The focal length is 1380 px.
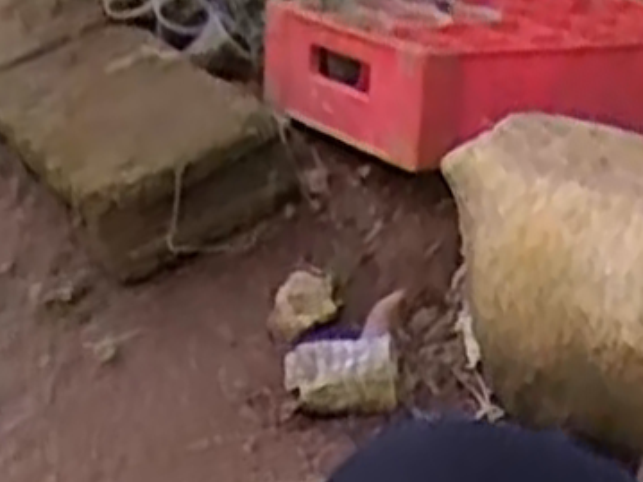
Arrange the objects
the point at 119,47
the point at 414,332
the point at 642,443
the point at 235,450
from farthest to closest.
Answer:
the point at 119,47 > the point at 414,332 > the point at 235,450 > the point at 642,443

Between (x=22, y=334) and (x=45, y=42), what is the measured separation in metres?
0.35

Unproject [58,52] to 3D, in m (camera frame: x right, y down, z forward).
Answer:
(-0.272, -0.195, 1.454)

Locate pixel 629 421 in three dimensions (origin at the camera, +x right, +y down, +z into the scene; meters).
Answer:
(0.227, 0.133, 1.003)

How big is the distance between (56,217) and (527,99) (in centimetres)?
50.9

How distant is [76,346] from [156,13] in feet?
1.39

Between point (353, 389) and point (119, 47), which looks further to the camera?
point (119, 47)

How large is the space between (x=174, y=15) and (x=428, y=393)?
560mm

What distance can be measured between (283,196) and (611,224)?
404 mm

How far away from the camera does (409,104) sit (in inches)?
49.00

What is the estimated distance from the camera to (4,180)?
61.16 inches

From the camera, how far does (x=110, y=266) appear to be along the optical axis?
1.31m

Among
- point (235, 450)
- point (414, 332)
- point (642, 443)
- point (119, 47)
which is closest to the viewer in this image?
point (642, 443)

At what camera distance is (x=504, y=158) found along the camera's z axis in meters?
1.08

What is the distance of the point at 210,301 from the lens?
1.26m

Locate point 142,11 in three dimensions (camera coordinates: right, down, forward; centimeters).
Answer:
(-19.5, -25.0, 151.8)

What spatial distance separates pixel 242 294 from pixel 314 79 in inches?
9.19

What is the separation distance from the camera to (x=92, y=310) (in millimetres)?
1313

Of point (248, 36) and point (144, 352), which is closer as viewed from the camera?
point (144, 352)

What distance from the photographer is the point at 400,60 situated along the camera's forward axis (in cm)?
124.8

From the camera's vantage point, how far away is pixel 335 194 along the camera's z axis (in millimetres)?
1337

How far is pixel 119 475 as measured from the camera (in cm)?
107.9

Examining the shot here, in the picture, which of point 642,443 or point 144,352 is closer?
point 642,443
